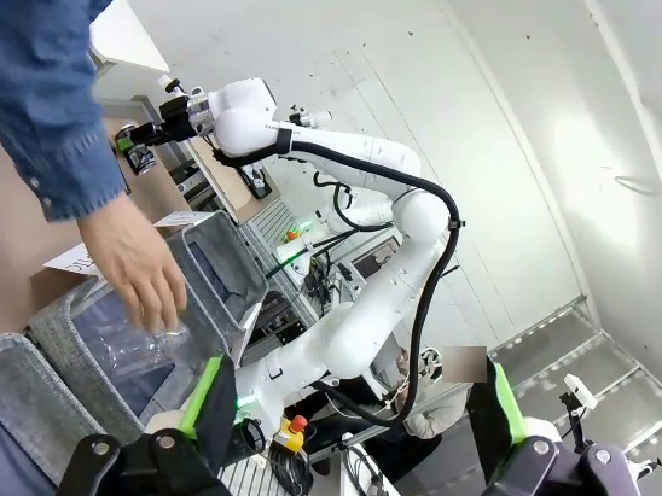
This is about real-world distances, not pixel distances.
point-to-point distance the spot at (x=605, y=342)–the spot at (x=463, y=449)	1.54 m
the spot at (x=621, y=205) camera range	2.43 m
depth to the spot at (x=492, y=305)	3.75 m
